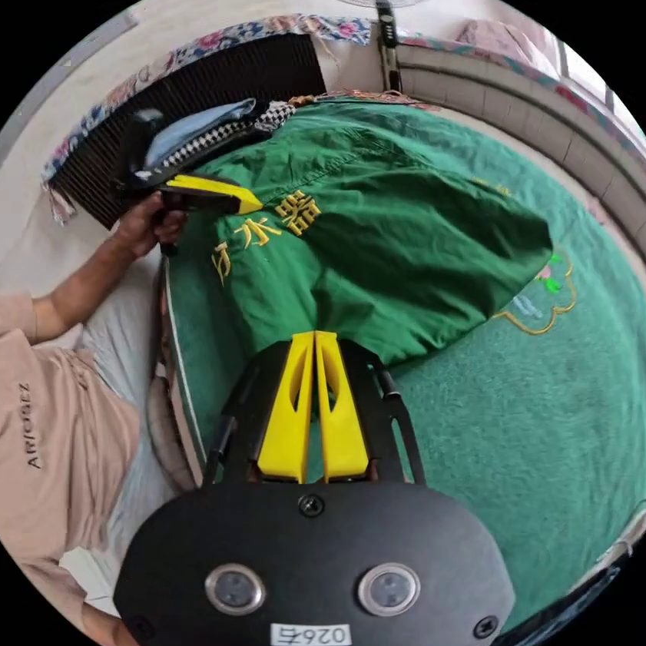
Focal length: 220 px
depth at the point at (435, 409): 203 mm
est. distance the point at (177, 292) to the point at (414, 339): 399 mm
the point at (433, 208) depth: 247 mm
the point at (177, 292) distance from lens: 354 mm
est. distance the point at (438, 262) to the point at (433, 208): 88 mm
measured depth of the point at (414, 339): 211 mm
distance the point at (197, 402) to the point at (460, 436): 328 mm
